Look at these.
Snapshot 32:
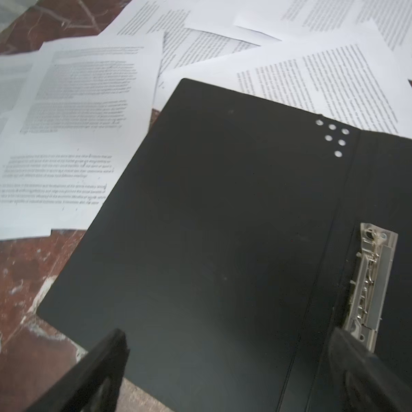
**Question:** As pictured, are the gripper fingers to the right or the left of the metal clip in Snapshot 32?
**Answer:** Left

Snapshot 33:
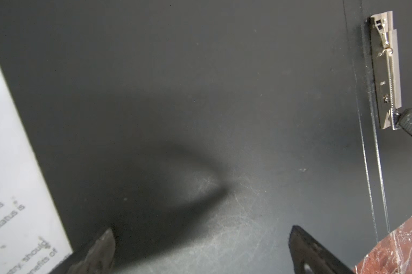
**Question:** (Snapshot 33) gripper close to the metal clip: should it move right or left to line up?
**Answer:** Right

